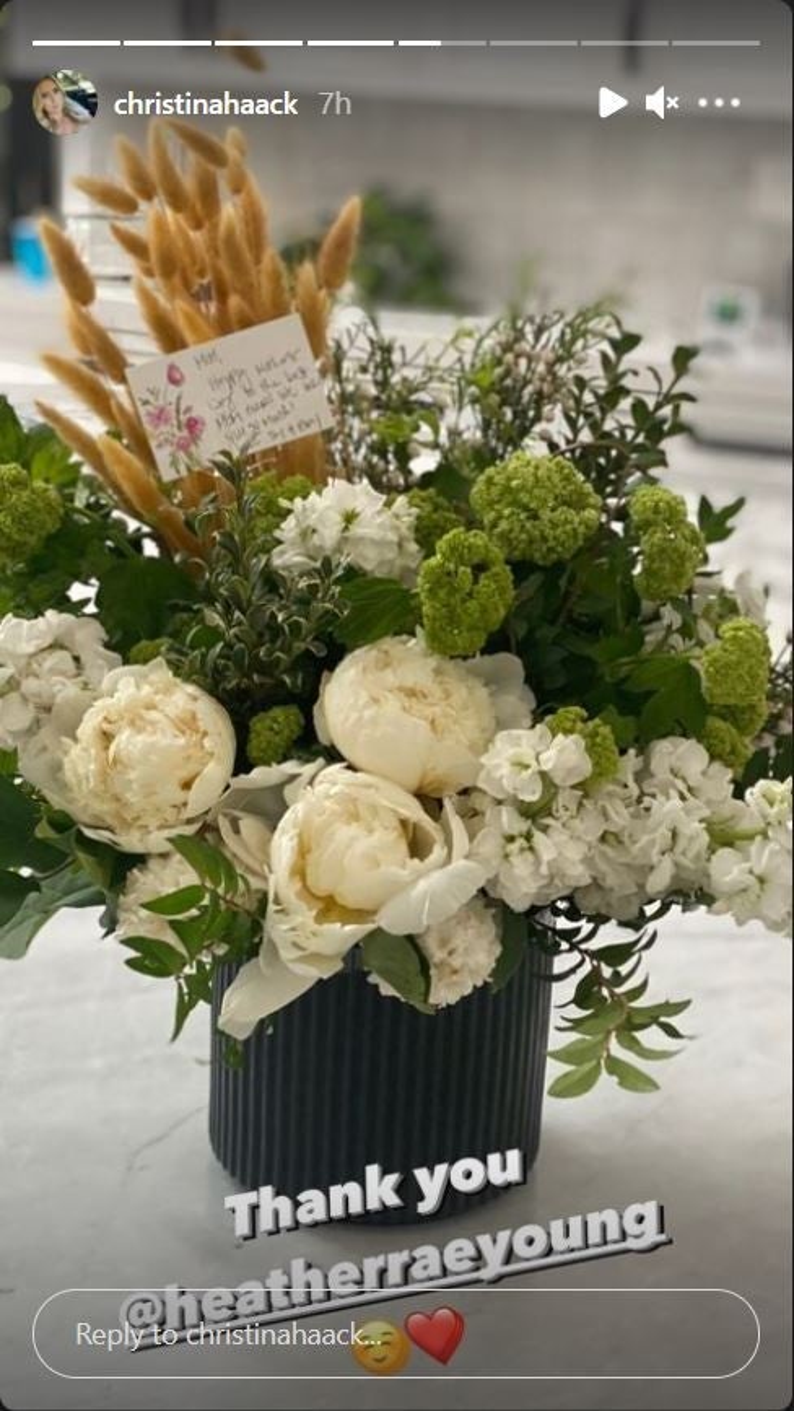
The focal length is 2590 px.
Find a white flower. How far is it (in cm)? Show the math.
Location: (347, 886)
Endpoints: (220, 1019), (448, 804)
Size in the image = sqrt((448 - 220)^2 + (1019 - 804)^2) = 313 px
Real size: about 12.3 cm
Depth = focal length * real size / size in the image = 2590 * 12.3 / 313 = 101.8 cm
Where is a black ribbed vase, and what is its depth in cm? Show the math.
Location: (383, 1084)
Endpoints: (210, 1120), (542, 1055)
Size in the image = sqrt((542 - 210)^2 + (1120 - 1055)^2) = 338 px
Real size: about 15.3 cm
Depth = focal length * real size / size in the image = 2590 * 15.3 / 338 = 117.2 cm
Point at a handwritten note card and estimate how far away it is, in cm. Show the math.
Location: (230, 396)
Endpoints: (143, 423), (316, 370)
Size in the image = sqrt((316 - 143)^2 + (423 - 370)^2) = 181 px
Real size: about 8.6 cm
Depth = focal length * real size / size in the image = 2590 * 8.6 / 181 = 123.1 cm
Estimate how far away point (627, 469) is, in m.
1.196
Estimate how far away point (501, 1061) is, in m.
1.180
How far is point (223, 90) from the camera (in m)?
1.185
